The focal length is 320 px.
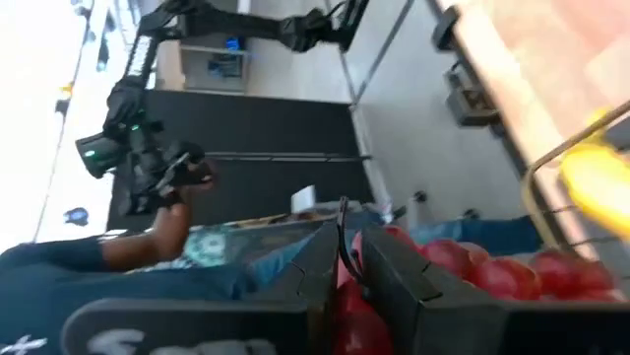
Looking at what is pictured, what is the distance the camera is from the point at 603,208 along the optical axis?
0.565 ft

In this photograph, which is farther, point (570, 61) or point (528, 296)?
point (570, 61)

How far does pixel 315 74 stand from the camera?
373.2 cm

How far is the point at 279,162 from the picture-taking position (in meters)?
2.288

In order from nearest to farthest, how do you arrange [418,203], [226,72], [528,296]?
[528,296], [418,203], [226,72]

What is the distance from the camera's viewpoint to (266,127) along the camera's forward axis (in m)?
2.398

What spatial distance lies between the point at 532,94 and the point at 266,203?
1.852m

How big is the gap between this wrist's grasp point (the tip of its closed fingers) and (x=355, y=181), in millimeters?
2335

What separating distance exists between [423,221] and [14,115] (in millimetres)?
3198

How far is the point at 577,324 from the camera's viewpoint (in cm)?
3.4

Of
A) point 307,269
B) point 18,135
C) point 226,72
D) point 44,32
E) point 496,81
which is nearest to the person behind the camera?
point 307,269

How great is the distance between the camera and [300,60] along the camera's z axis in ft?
13.904

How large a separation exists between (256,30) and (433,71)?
1.407 metres

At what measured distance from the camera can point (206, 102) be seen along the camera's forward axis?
2337 mm

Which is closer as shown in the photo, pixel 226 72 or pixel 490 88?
pixel 490 88

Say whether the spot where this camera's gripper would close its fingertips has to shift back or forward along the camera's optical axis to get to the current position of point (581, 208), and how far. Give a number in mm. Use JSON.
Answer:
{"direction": "forward", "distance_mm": 79}

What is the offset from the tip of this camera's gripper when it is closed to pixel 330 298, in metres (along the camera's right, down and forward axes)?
(-0.008, 0.007, -0.042)

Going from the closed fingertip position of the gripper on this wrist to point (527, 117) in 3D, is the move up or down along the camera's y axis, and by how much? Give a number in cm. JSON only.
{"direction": "up", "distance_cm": 8.9}

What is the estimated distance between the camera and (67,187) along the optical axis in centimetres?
260.1

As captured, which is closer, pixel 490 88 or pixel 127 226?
pixel 490 88

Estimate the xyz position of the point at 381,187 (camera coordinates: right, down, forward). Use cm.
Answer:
(48.3, 6.0, 236.4)

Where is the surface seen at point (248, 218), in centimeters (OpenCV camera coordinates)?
(-42.9, 24.4, 201.4)

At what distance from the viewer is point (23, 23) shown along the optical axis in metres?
2.795

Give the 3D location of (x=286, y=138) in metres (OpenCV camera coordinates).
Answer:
(-0.223, -0.311, 2.416)

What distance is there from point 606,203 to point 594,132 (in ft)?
0.166

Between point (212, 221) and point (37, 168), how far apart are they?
1.663 meters

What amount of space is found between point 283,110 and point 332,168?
609 mm
